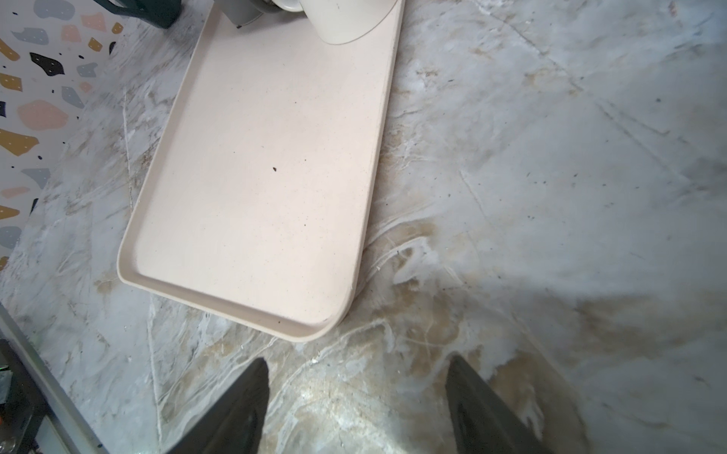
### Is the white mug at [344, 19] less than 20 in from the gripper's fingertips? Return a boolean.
true

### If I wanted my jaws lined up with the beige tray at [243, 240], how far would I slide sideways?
About 9.5 cm to the left.

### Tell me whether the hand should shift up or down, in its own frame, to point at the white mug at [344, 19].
Move the gripper up.

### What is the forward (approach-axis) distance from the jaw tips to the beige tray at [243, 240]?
11.7 cm ahead.

